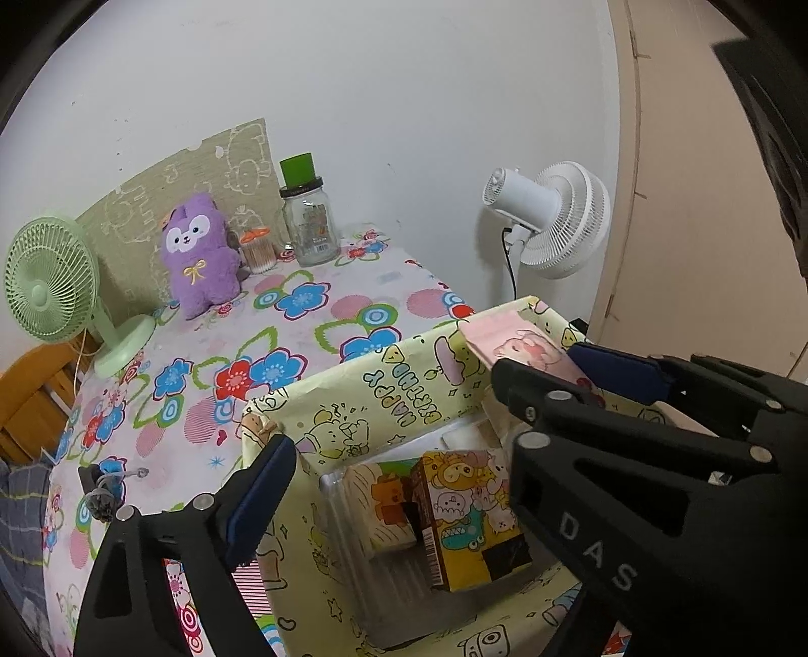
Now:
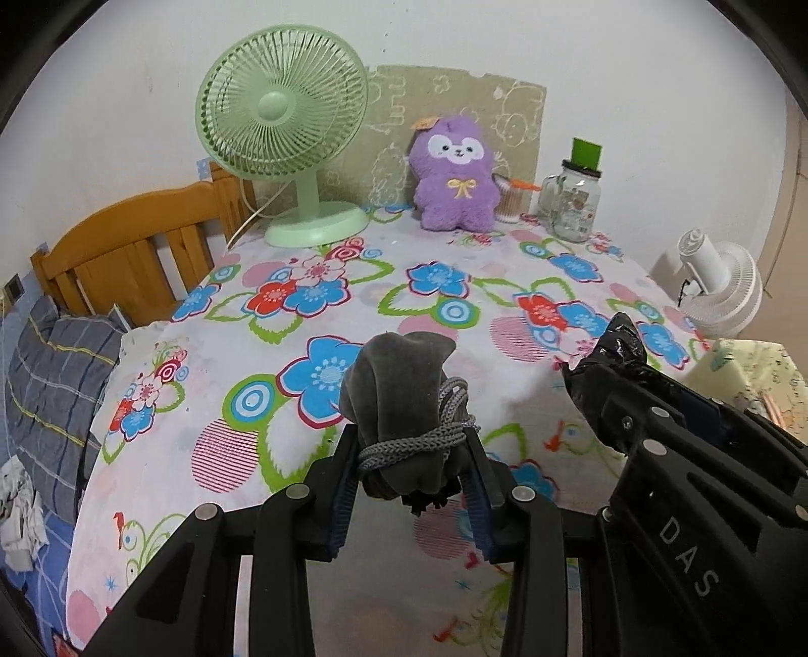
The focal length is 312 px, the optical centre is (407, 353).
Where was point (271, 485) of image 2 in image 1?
[93, 559]
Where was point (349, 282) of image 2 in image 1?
[126, 403]
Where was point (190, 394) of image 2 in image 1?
[65, 515]
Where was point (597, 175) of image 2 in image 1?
[318, 183]
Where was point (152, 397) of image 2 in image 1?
[53, 522]
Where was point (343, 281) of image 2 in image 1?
[123, 403]
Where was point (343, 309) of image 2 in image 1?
[119, 430]
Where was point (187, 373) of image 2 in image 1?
[62, 501]
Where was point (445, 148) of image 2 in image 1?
[176, 240]
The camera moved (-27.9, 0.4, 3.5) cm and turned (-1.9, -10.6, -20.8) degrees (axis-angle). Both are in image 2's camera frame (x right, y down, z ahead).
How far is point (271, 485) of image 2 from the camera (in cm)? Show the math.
In image 1: (93, 559)
Lens distortion: too large to triangulate
Estimated depth: about 17.3 cm
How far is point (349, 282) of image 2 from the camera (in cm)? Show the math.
In image 1: (126, 403)
Lens distortion: too large to triangulate
Estimated depth: about 34.3 cm
